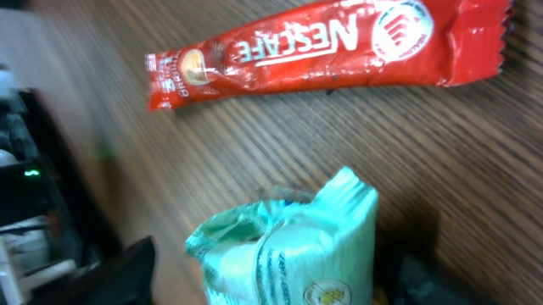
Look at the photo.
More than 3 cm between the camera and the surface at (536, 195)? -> yes
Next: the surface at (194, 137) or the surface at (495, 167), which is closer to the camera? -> the surface at (495, 167)
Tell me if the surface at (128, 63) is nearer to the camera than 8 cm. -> no
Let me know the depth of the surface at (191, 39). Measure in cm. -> 14.1 cm
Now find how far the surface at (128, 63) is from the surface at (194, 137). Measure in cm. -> 8.0 cm
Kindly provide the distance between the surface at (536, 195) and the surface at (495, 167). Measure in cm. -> 1.1 cm
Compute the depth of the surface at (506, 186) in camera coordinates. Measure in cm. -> 7.3 cm
